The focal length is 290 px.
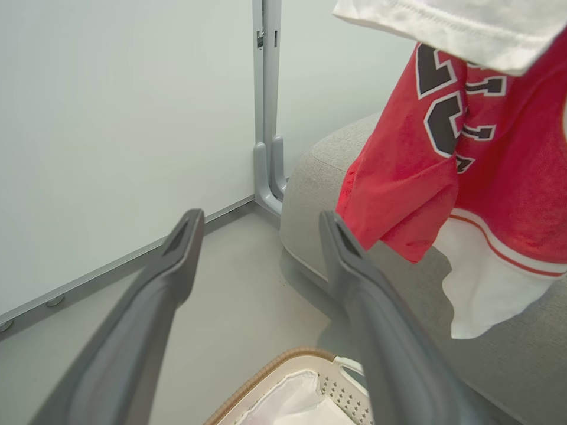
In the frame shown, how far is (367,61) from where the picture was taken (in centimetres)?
97.9

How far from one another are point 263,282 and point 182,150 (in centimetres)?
35.6

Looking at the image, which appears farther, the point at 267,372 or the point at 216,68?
the point at 216,68

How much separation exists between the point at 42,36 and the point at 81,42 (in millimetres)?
55

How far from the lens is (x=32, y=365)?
458mm

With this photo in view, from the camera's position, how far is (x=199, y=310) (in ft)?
1.935

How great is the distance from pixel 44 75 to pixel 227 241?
0.513m

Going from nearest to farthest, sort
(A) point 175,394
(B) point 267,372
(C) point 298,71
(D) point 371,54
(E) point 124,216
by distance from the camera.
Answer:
(B) point 267,372
(A) point 175,394
(E) point 124,216
(C) point 298,71
(D) point 371,54

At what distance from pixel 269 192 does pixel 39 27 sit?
0.599 meters

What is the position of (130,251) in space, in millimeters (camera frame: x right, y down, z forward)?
(-371, 95, 669)

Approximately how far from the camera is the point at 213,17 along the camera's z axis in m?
0.574

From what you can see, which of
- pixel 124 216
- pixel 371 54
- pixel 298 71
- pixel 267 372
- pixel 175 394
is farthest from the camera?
pixel 371 54

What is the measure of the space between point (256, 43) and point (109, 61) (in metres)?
0.333

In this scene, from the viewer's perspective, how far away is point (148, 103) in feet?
1.812

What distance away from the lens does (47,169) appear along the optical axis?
1.544 feet

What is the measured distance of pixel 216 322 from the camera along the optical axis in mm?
573

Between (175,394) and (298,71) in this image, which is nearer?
(175,394)

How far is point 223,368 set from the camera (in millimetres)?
499

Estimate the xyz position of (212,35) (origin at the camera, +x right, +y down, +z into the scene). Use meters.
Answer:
(-0.144, -0.362, 0.590)

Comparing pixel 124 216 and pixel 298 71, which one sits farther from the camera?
pixel 298 71

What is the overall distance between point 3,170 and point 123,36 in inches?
11.93

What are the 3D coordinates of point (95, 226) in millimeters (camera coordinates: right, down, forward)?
(-401, 29, 578)

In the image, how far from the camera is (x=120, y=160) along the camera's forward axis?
560mm
